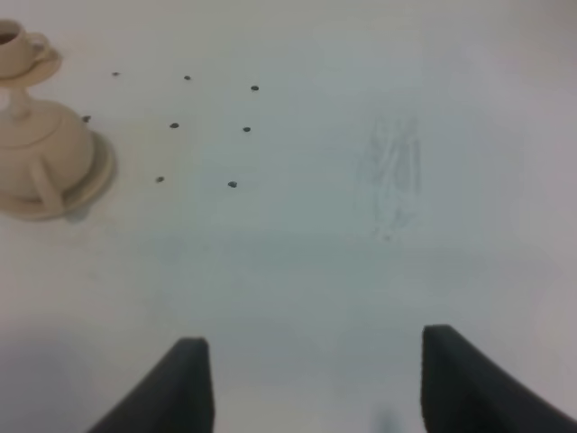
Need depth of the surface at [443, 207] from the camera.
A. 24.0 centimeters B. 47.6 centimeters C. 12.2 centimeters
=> B
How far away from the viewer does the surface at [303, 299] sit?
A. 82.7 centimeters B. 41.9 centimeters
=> B
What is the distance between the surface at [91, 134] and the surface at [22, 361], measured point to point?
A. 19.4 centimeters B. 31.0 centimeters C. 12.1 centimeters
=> A
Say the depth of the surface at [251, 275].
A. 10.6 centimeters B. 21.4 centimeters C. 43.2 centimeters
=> C
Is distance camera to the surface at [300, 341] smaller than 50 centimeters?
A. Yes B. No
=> A
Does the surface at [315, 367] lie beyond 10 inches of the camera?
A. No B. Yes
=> B
